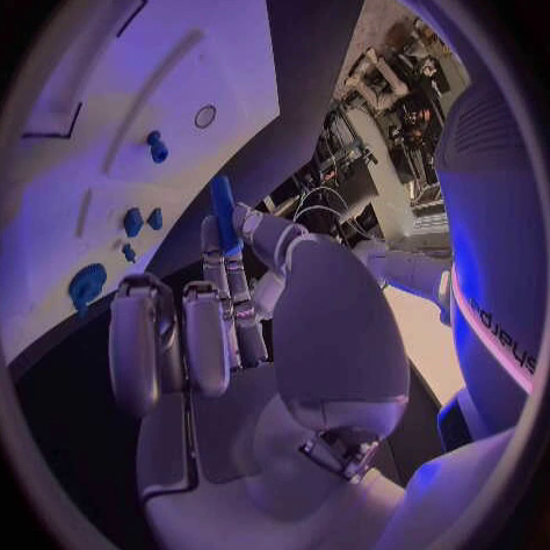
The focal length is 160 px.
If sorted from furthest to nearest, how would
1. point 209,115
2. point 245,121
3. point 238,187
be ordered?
point 238,187
point 245,121
point 209,115

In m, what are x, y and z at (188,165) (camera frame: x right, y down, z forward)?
(-0.102, -0.105, 0.150)

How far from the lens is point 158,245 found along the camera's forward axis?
0.815 feet

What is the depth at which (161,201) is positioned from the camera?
16.0 centimetres

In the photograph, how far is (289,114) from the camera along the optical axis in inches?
8.04

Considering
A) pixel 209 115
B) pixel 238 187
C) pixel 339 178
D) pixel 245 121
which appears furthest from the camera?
pixel 339 178

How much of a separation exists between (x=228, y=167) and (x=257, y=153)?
0.216 ft

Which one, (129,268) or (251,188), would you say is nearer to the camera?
(129,268)

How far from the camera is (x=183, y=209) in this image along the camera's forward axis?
228 mm

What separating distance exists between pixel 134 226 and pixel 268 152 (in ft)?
0.883

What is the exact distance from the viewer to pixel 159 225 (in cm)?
16.4

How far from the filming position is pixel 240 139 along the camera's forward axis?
18.5 centimetres

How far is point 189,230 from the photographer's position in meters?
0.329

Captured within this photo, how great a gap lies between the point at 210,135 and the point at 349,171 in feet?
4.949

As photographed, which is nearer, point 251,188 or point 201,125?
point 201,125

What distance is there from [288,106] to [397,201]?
3.517 metres

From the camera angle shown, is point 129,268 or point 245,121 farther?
point 129,268

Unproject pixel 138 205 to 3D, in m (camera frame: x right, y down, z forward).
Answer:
(-0.154, -0.063, 0.128)

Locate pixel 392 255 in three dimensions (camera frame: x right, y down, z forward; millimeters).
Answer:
(337, -43, 370)

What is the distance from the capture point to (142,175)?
4.07 inches

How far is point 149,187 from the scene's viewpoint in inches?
4.84

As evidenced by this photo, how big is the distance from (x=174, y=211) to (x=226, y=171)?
0.337 ft

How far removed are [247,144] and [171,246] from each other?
0.249 meters
